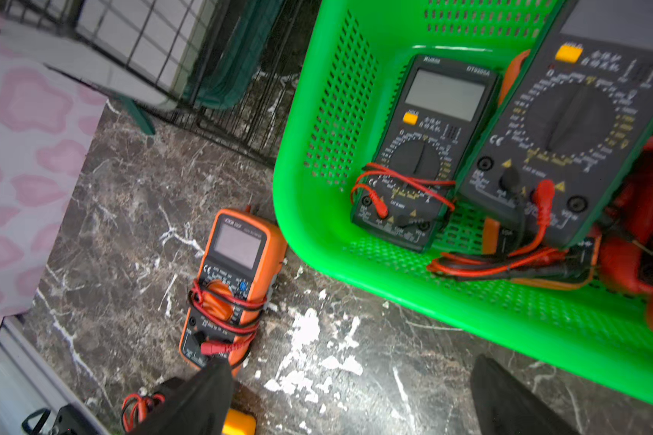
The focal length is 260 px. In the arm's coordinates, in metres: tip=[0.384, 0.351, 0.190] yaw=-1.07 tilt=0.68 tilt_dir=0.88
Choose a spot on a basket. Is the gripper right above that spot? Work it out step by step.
Basket: pixel (584, 329)
Where the gripper would land: (400, 309)
Offset right in the picture ≈ 0.121 m
Offset up in the picture ≈ 0.004 m
Picture right, in the arm's axes = (cos(yaw), sin(yaw)) = (cos(-1.07), sin(-1.07)) = (0.480, -0.877)
Picture up, in the arm's axes = (-sin(yaw), cos(yaw)) = (0.877, 0.480)
Move = offset right * picture right + offset up * picture up = 0.121 * (0.480, -0.877) + 0.004 * (0.877, 0.480) = (0.062, -0.104) m
Target = tip + move = (0.384, 0.351) + (0.062, -0.104) = (0.446, 0.247) m
Length of the move = sqrt(0.062^2 + (-0.104)^2) = 0.121 m
Lined up (within 0.02 m)? 0.121 >= 0.02, so no
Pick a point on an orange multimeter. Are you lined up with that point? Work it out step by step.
Orange multimeter: pixel (245, 252)
Where the gripper would land: (400, 309)
Offset right in the picture ≈ -0.158 m
Offset up in the picture ≈ 0.053 m
Picture right, in the arm's axes = (cos(yaw), sin(yaw)) = (cos(-1.07), sin(-1.07)) = (0.480, -0.877)
Picture up, in the arm's axes = (-sin(yaw), cos(yaw)) = (0.877, 0.480)
Move = offset right * picture right + offset up * picture up = -0.158 * (0.480, -0.877) + 0.053 * (0.877, 0.480) = (-0.029, 0.164) m
Target = tip + move = (0.384, 0.351) + (-0.029, 0.164) = (0.355, 0.515) m
Length of the move = sqrt((-0.029)^2 + 0.164^2) = 0.167 m
Lined up (within 0.02 m)? 0.167 >= 0.02, so no
